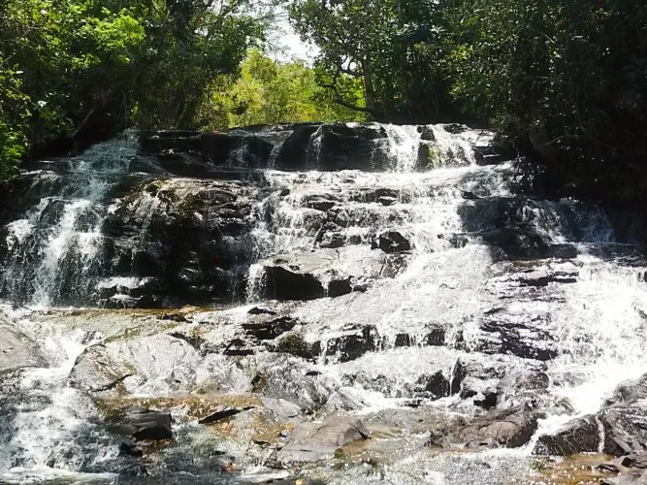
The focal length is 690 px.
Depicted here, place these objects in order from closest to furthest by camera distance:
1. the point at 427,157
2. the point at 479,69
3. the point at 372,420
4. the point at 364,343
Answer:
the point at 372,420 → the point at 364,343 → the point at 479,69 → the point at 427,157

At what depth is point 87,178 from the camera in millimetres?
15016

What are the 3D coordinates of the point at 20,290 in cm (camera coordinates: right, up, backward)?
(-544, -86, -1206)

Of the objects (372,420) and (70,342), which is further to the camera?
(70,342)

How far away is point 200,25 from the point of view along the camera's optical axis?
25504mm

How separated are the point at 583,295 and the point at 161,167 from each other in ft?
36.2

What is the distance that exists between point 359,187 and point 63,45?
25.8 feet

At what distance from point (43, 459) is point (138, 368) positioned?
2.29m

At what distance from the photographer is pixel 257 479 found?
207 inches

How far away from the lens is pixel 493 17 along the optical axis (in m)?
14.3

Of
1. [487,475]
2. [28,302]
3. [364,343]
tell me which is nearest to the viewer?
[487,475]

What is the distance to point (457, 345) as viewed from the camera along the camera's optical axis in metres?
8.42

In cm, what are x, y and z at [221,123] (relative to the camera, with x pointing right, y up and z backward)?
(-428, 498, -2856)

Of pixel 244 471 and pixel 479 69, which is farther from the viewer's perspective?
pixel 479 69

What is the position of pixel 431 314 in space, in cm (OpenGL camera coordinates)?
(141, -95, -911)

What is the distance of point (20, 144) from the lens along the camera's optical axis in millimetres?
14568

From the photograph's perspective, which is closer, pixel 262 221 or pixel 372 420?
pixel 372 420

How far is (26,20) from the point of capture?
495 inches

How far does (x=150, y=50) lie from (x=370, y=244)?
38.3 feet

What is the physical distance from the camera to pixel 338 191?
14.2 m

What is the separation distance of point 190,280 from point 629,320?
705 centimetres

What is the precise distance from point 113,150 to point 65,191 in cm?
407

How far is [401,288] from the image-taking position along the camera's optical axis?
10297 millimetres
